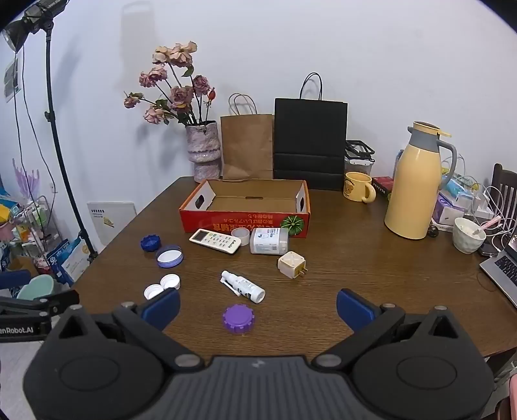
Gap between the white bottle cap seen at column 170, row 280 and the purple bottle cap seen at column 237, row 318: 12.1 cm
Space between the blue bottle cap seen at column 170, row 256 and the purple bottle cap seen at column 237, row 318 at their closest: 18.6 cm
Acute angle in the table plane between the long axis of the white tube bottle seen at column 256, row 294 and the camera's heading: 51°
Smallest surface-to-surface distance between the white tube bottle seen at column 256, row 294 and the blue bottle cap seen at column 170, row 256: 11.7 cm
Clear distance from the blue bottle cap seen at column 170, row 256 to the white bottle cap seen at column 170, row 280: 4.5 cm
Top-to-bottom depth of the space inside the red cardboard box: 6.9 cm
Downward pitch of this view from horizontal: 28°
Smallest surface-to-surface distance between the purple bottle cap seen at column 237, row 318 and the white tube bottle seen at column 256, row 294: 2.0 cm
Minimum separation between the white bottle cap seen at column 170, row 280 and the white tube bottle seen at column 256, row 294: 8.6 cm
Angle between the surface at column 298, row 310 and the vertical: 90°
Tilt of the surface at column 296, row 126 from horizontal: 86°
